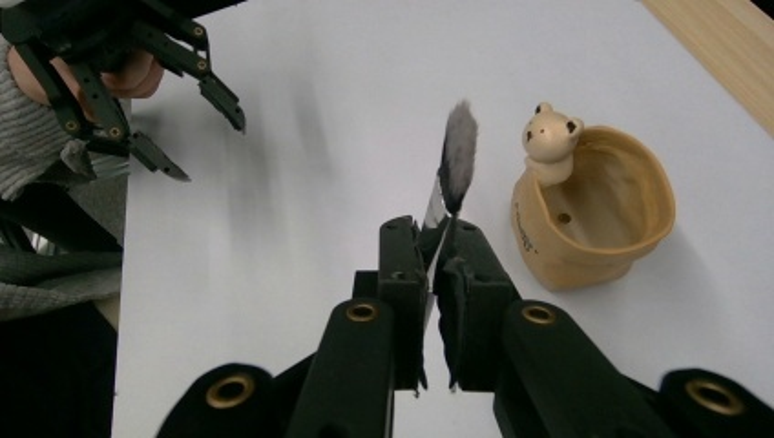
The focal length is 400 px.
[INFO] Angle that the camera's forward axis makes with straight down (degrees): 28 deg
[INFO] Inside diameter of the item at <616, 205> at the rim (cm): 7 centimeters
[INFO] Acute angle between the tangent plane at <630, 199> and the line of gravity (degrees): 3 deg
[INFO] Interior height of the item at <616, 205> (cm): 7 centimeters
